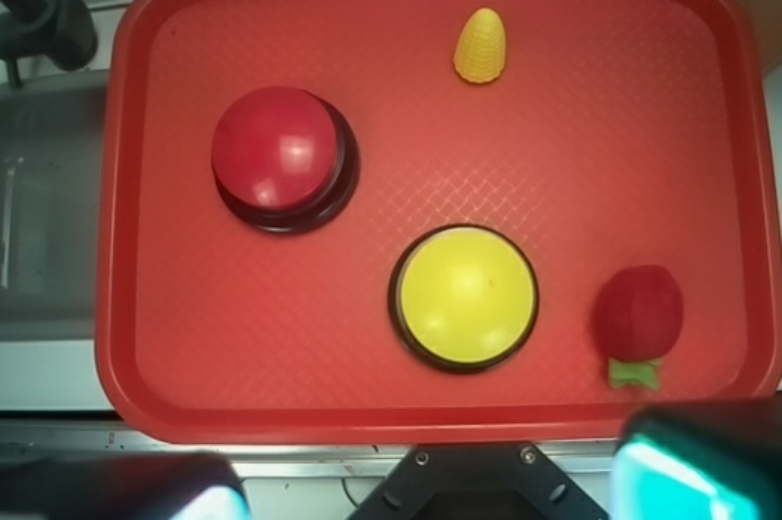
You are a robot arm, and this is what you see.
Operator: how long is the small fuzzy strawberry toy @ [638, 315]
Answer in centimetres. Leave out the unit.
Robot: 7.1
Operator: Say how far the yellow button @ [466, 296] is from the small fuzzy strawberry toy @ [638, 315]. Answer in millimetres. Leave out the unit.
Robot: 94
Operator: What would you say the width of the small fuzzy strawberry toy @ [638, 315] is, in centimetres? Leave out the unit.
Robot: 4.7
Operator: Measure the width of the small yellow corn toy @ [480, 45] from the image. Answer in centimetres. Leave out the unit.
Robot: 2.9
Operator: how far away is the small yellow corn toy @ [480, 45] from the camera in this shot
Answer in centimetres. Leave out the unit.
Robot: 27.4
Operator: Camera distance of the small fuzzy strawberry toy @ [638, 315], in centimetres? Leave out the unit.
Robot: 26.3
